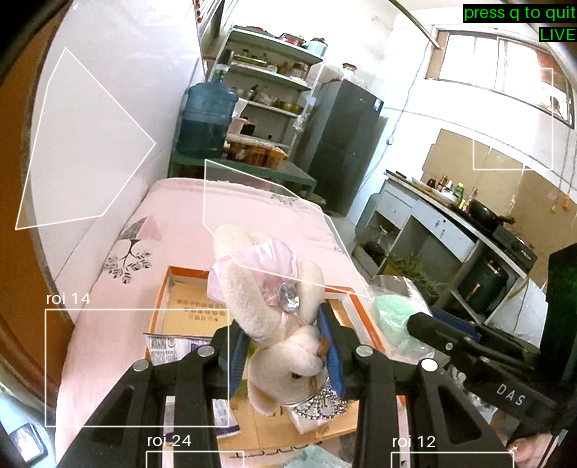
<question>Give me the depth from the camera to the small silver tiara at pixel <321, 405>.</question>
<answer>90 millimeters</answer>
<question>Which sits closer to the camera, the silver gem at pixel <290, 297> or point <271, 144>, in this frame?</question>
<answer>The silver gem at pixel <290, 297></answer>
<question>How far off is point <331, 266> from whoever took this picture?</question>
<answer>487 millimeters</answer>
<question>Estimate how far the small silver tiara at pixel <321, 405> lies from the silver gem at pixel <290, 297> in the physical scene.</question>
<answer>58 millimeters</answer>
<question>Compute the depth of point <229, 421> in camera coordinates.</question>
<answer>159 millimeters</answer>
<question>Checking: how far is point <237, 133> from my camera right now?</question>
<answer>1422 millimeters</answer>
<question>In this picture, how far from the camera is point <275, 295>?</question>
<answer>102 millimeters</answer>
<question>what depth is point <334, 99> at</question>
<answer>1751 millimeters</answer>
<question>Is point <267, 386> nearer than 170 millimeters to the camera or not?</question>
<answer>Yes</answer>
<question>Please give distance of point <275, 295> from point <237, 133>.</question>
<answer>1627 millimeters</answer>
